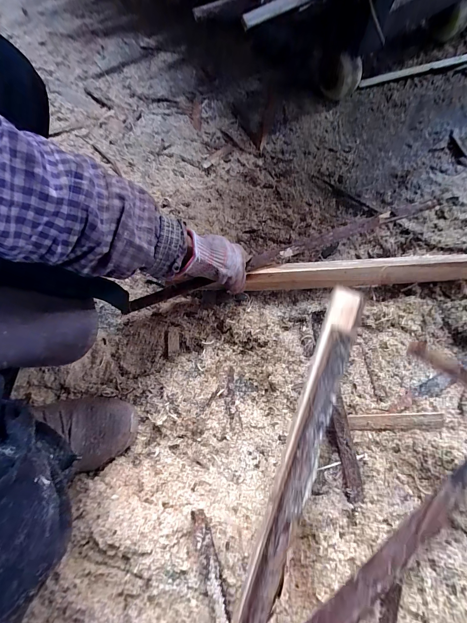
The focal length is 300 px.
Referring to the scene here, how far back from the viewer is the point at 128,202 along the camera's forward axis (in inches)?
11.89

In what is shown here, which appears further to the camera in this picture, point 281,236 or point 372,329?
point 281,236

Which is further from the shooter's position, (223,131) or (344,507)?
(223,131)

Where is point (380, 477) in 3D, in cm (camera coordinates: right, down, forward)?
(17.8, 20.0, 36.4)

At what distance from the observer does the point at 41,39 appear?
0.794 m

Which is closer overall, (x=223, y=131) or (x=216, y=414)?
(x=216, y=414)

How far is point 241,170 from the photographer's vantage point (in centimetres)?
58.7

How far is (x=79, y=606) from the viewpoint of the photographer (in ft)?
1.052

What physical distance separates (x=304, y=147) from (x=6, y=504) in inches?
27.12

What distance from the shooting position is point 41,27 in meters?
0.804

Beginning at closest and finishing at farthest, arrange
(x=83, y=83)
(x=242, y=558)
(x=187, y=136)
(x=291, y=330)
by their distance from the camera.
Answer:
(x=242, y=558), (x=291, y=330), (x=187, y=136), (x=83, y=83)

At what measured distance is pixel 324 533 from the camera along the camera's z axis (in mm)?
326

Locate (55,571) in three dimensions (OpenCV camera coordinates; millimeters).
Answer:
(-197, 288, 332)

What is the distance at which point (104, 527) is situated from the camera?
329 mm

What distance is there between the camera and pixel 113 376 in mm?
435

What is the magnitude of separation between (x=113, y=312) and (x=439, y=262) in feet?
1.651

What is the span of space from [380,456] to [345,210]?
408 millimetres

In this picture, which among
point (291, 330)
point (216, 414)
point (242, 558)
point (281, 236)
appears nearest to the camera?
point (242, 558)

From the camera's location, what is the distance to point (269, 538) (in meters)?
0.208

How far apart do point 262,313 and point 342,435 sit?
0.641ft

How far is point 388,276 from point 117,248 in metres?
0.385

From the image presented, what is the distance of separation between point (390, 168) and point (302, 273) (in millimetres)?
341

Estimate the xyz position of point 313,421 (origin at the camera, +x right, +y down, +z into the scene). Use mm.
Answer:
(56, 77, 210)
